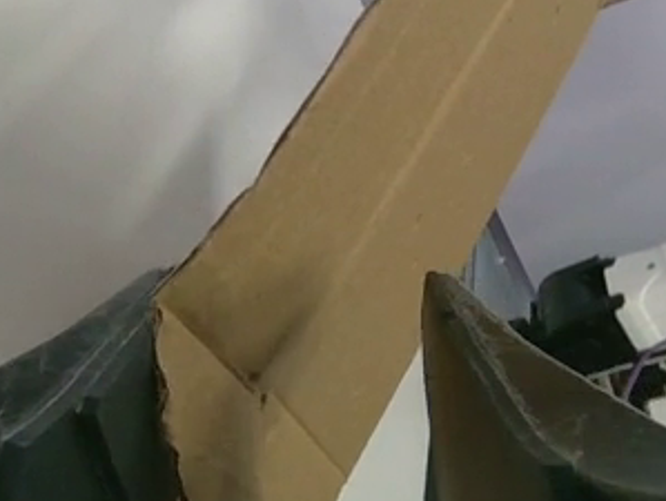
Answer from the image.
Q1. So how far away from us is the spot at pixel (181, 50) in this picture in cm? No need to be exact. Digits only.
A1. 49

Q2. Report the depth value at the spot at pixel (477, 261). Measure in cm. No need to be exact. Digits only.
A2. 93

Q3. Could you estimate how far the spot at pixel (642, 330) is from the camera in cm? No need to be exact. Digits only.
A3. 67

